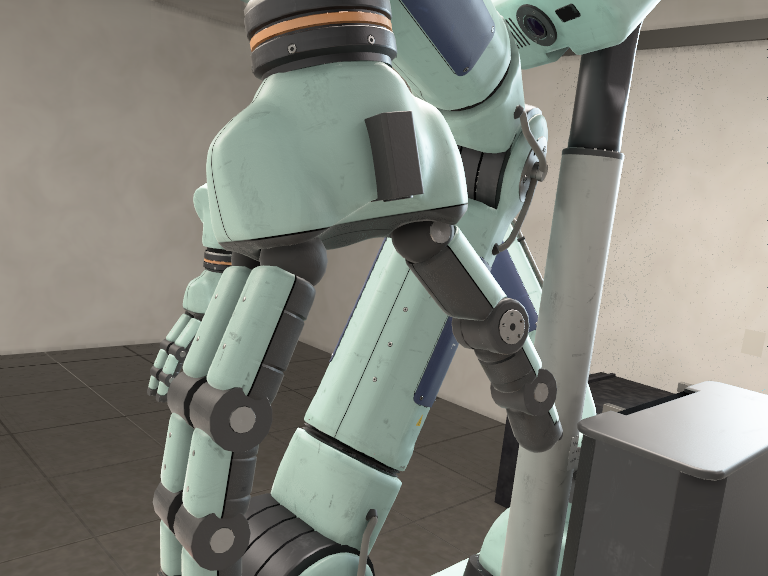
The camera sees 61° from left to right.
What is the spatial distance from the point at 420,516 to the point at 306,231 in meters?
3.016

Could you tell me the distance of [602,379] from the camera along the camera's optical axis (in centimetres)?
354.6

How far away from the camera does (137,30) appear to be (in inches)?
195.60

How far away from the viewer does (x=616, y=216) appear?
12.624ft

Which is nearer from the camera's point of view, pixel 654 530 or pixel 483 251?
pixel 654 530

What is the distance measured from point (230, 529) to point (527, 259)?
2.345 feet

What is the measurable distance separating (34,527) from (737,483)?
9.320ft

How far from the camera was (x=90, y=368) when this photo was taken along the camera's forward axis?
465.9 cm

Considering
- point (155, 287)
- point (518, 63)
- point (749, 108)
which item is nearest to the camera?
point (518, 63)

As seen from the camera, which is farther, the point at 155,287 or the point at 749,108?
the point at 155,287

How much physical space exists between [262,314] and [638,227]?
12.619 feet

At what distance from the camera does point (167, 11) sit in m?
5.096

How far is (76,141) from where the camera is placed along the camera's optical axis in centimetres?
481.5

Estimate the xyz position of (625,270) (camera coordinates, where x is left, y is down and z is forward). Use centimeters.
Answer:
(-140.9, -10.2, 381.5)

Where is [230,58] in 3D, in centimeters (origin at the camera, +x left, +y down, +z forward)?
(129.7, -193.9, 552.5)

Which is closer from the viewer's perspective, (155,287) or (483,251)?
(483,251)

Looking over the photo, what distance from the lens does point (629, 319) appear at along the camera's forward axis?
3.803 meters

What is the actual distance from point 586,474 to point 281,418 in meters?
3.791

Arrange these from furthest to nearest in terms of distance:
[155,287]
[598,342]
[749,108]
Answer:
[155,287]
[598,342]
[749,108]

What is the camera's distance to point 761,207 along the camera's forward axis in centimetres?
329.0

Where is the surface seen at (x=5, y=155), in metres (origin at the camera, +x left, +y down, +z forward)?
(2.616, -0.916, 4.519)

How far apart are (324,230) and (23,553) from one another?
274.3 cm

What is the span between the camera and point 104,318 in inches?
204.44
